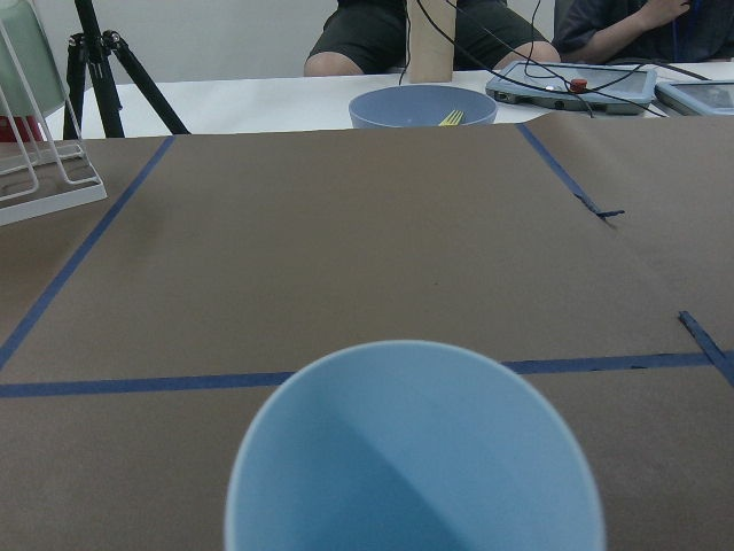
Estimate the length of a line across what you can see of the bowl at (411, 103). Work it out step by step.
Physical span ≈ 19.8 cm
Edge pixels: (349, 107), (495, 103)
Apparent span = √((495 − 349)² + (107 − 103)²) = 146 px
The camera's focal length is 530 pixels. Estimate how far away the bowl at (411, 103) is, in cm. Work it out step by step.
Distance from the camera = focal length × physical span ÷ apparent span = 530 × 19.8 ÷ 146 = 71.9 cm
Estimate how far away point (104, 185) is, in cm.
50.5
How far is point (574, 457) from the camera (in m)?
0.151
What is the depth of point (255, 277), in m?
0.371
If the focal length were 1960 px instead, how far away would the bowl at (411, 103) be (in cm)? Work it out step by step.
Distance from the camera = focal length × physical span ÷ apparent span = 1960 × 19.8 ÷ 146 = 265.8 cm
